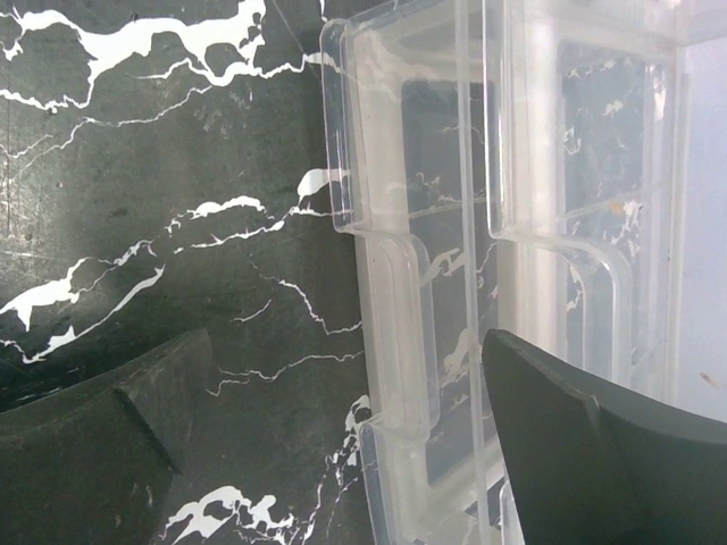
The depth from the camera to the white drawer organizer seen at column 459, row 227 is 0.25 m.
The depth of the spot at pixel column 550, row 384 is 0.10 m.
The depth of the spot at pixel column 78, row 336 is 0.13 m.
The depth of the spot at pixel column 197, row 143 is 0.15 m.
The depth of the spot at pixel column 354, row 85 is 0.19 m.
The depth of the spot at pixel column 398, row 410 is 0.23 m.
